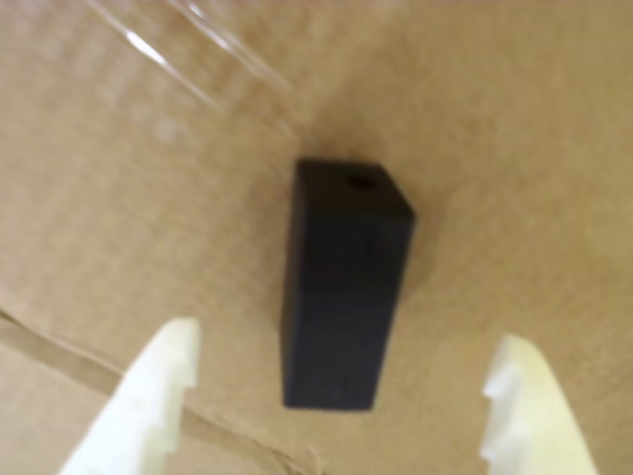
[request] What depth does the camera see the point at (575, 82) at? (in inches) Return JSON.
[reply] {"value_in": 5.1}
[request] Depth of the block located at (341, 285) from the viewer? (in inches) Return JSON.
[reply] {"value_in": 4.8}
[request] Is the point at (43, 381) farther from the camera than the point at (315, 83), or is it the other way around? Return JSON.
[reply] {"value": "point at (43, 381)"}
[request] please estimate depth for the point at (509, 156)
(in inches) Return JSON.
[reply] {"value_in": 5.3}
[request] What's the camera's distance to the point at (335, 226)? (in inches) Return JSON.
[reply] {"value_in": 4.7}
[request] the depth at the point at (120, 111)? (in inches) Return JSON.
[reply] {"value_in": 5.1}
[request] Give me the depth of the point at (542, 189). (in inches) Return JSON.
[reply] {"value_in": 5.5}
